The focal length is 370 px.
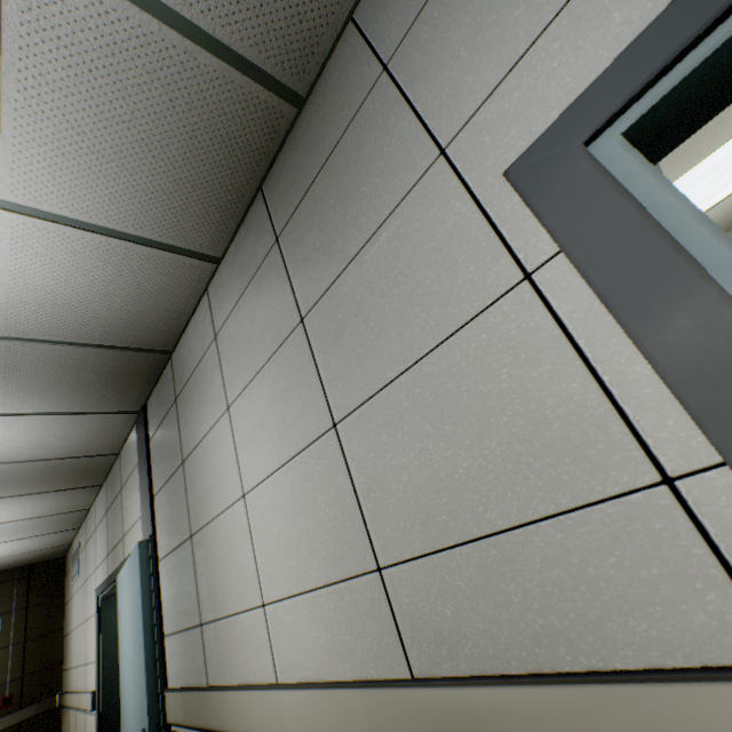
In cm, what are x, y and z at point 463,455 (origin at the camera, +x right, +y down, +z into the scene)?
(25, 23, 95)

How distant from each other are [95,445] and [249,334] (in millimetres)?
2917

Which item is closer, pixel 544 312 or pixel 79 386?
pixel 544 312

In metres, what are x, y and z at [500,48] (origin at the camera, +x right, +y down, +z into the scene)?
(0.35, -0.83, 0.95)

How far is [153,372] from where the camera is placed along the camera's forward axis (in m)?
2.95

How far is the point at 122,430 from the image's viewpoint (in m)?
3.60

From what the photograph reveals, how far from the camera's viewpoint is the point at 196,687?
199 centimetres

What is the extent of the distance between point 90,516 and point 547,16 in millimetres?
6804

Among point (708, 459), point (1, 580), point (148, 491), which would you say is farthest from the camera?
point (1, 580)

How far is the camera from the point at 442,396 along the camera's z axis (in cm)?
101

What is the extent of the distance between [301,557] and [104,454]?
11.7ft

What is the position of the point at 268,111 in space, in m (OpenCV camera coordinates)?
(-0.43, -1.12, 1.61)

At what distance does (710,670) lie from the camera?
567mm

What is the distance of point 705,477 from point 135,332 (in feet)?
9.47

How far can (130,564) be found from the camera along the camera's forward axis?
8.64 feet

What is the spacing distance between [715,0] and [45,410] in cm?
401

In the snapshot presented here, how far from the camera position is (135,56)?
51.9 inches

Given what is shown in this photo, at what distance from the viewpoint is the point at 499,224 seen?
0.92m

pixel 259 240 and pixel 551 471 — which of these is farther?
pixel 259 240

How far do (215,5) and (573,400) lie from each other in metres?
1.71

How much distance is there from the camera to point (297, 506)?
1480mm

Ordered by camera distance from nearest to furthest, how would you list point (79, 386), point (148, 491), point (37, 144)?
point (37, 144)
point (79, 386)
point (148, 491)

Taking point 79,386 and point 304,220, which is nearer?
point 304,220
